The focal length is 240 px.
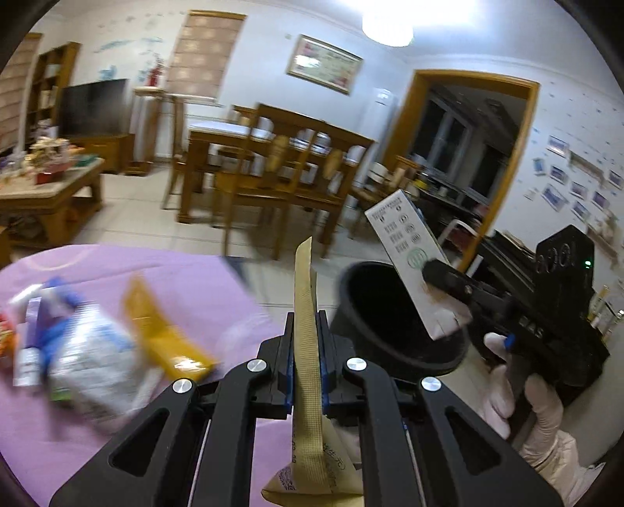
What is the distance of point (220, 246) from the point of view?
1.67 meters

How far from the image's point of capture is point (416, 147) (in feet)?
12.10

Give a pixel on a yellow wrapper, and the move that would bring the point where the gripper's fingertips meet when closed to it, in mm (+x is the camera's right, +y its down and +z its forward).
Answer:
[164, 332], offset (-143, 37, 74)

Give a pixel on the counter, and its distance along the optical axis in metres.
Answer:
(203,285), 0.297 metres

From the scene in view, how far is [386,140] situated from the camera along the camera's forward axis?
325.5 centimetres

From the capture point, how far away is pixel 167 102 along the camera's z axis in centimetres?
228.9

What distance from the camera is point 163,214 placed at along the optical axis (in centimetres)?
176.9

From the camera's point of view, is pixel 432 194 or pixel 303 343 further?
pixel 432 194

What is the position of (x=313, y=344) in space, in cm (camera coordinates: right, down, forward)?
(0.3, 3.4, 9.5)

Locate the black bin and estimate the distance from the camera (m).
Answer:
(394, 316), 0.535 m

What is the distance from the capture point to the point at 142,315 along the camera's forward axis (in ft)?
0.65

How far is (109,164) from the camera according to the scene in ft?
6.71

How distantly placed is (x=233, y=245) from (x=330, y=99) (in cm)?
266.5

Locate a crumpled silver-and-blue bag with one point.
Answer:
(90, 351)

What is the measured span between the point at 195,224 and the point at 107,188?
131.2 cm

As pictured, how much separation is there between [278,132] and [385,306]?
3.585 ft

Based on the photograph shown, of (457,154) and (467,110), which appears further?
(457,154)

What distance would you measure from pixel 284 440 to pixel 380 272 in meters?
0.39

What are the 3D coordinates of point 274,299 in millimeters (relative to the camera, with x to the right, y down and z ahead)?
(-191, 225, 1408)

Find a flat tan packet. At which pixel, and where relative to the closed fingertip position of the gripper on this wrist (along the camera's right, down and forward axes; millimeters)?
(306, 351), offset (0, 2, -38)

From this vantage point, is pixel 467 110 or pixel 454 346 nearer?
pixel 454 346

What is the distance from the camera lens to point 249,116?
2.65 metres
